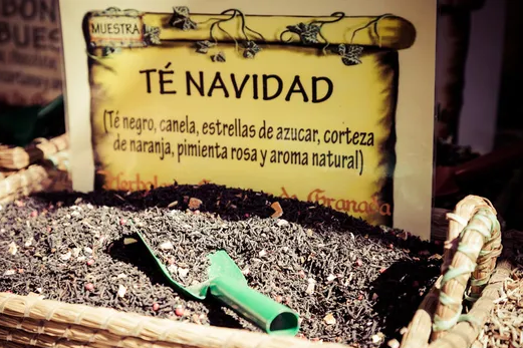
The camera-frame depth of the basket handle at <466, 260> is 61.7 cm.
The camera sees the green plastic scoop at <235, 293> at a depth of 68.3 cm.
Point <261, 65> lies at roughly 83.1 cm from the camera.
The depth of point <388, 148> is 80.2 cm.
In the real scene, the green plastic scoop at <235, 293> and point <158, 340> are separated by 8.1 cm, point to point.
